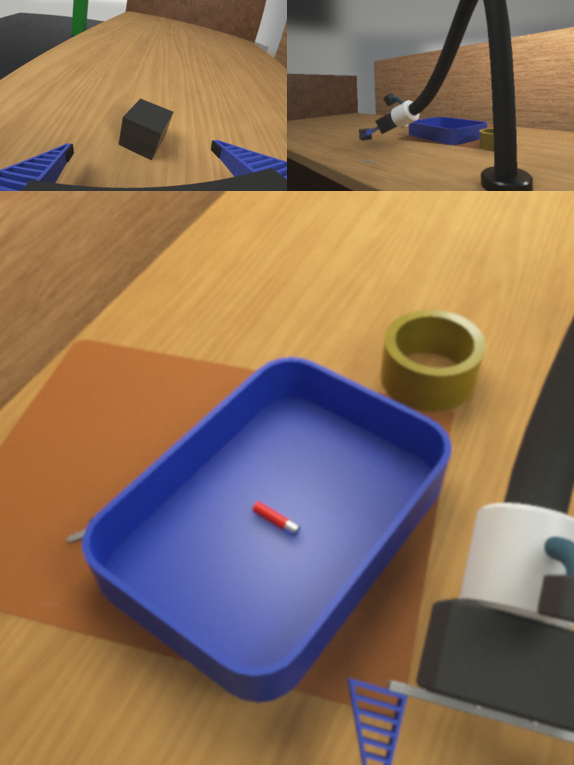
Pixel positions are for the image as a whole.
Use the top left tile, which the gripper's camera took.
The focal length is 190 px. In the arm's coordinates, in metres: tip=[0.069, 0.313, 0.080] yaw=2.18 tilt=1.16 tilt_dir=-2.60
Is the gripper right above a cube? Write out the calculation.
Cube: pixel (144, 128)
Where the gripper would land if lowered vertically: (136, 173)
Error right in the image: about 0.002 m
Error up in the image: about 0.023 m
Image right, in the arm's axes = (cos(yaw), sin(yaw)) = (cos(2.18), sin(2.18)) = (-0.572, 0.820)
Image up, in the arm's axes = (-sin(yaw), cos(yaw)) = (-0.820, -0.572)
Move = error right * image right + error up * image up = 0.002 * (-0.572, 0.820) + 0.023 * (-0.820, -0.572) = (-0.020, -0.012) m
Goal = tip + move = (0.069, 0.313) + (-0.020, -0.012) = (0.049, 0.301) m
Length of the move = sqrt((-0.020)^2 + (-0.012)^2) = 0.023 m
Lined up (within 0.02 m)? 0.023 >= 0.02, so no
